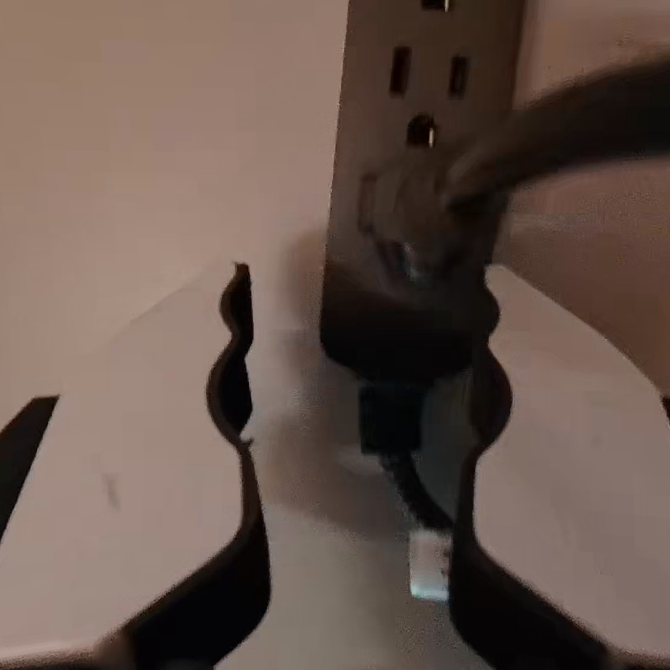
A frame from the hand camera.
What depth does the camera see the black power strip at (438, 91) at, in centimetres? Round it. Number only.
15

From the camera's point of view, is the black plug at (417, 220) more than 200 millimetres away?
No.

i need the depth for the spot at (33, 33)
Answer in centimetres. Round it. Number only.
17

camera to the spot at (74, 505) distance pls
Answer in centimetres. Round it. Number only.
8

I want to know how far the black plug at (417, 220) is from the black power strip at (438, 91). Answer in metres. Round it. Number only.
0.04

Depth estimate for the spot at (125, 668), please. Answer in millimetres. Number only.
64

